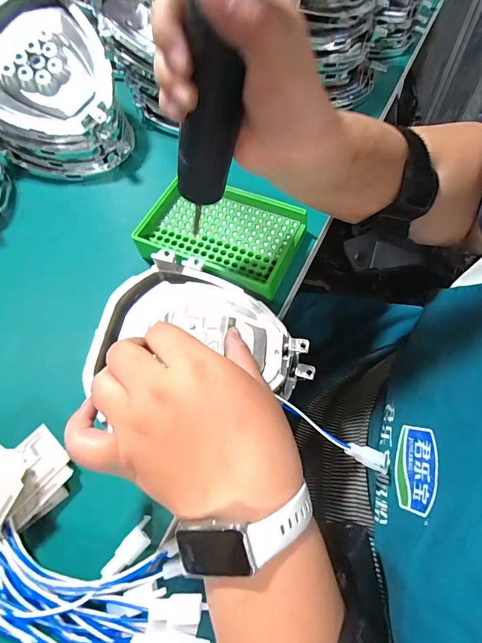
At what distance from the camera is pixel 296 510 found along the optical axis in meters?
0.18

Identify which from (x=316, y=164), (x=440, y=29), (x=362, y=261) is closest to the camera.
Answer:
(x=316, y=164)

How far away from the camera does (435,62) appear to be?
81.0cm

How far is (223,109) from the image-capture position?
0.649 feet

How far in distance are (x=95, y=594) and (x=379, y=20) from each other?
0.62 m

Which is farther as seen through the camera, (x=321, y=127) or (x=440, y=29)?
(x=440, y=29)

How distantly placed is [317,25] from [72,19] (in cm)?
24.4

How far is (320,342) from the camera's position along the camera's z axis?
520 mm

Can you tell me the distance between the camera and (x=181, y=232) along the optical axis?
0.34 metres

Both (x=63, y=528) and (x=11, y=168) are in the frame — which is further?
(x=11, y=168)

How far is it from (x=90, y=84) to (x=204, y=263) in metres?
0.23

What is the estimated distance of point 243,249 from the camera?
1.058ft

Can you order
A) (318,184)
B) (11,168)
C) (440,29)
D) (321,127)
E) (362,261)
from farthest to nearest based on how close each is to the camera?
(440,29)
(11,168)
(362,261)
(318,184)
(321,127)

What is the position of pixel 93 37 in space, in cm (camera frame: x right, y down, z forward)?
(-14.1, -28.3, 36.0)

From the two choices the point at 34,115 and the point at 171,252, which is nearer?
the point at 171,252

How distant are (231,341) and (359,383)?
0.876 feet

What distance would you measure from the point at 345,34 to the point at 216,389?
0.40 m

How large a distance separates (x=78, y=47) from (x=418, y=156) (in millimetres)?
354

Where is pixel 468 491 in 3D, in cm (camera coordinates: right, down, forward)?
(14.3, 10.5, 20.8)

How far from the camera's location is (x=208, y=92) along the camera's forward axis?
0.19 meters

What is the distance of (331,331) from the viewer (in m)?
0.52

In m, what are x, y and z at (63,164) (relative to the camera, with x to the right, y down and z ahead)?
(-0.186, -0.172, 0.401)

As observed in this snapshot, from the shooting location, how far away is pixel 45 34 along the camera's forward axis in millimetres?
348
